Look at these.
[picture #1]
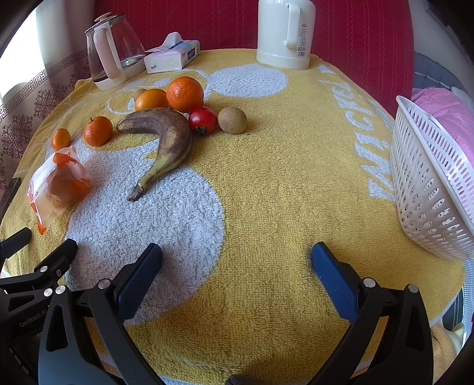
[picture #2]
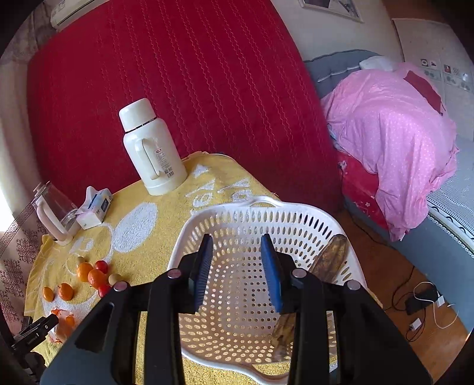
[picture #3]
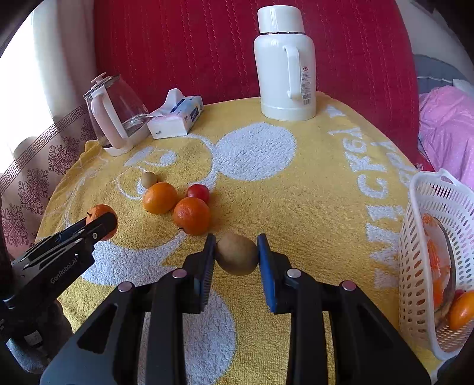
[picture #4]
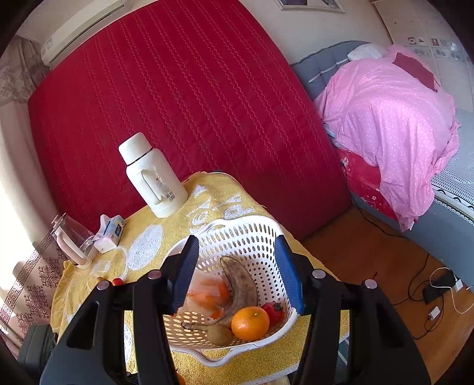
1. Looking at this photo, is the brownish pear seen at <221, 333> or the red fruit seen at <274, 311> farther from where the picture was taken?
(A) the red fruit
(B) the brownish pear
(A)
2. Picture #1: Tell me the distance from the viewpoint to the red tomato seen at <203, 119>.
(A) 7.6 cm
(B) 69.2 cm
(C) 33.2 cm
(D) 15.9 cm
(D)
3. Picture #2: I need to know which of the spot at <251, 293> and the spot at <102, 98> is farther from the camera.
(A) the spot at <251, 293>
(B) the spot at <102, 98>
(B)
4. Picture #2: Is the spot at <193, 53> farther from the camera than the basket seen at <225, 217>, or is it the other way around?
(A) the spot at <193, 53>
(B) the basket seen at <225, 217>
(A)
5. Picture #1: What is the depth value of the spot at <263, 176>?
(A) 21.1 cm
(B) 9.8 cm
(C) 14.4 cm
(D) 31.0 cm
(C)
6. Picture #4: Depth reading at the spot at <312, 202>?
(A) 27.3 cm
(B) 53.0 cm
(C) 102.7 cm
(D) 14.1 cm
(C)
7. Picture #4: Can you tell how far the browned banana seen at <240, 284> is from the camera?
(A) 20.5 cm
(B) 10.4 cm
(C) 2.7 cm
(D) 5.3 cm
(A)
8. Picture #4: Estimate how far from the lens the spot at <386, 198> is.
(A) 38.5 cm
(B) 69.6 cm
(B)
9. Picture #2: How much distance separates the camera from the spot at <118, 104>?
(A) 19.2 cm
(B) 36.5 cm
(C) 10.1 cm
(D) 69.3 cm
(D)
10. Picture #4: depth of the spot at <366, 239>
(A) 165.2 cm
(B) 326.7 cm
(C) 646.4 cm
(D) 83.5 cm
(D)
